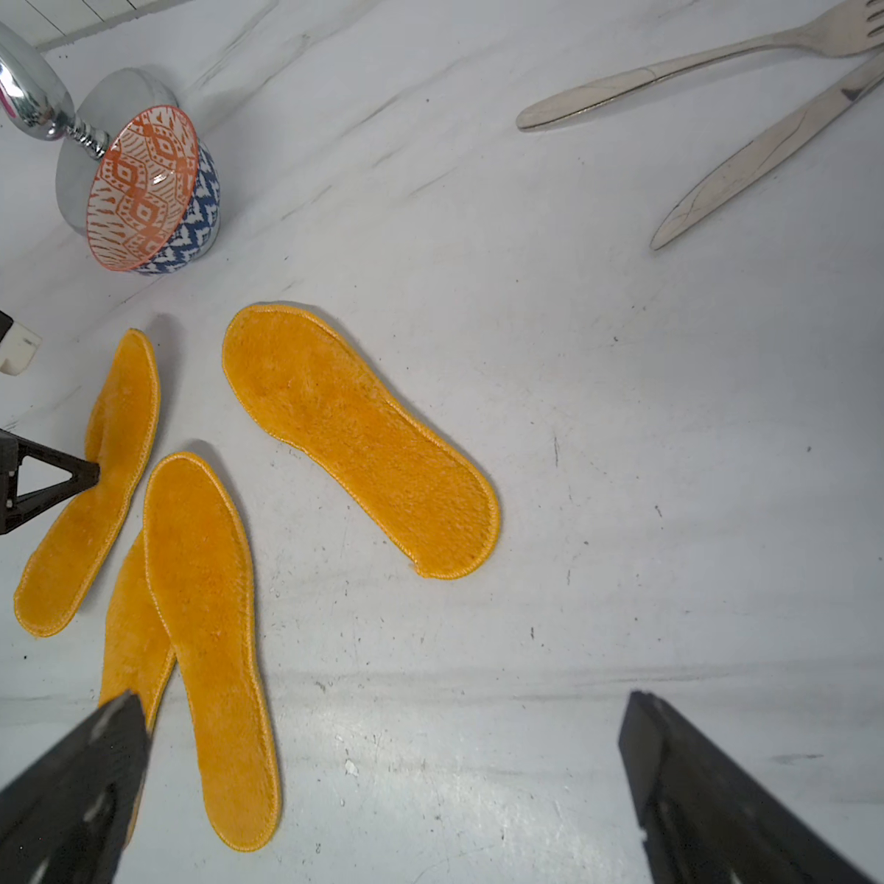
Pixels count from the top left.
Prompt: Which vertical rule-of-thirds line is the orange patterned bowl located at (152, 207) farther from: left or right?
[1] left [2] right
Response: 2

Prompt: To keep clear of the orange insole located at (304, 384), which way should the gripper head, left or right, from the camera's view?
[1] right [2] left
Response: 1

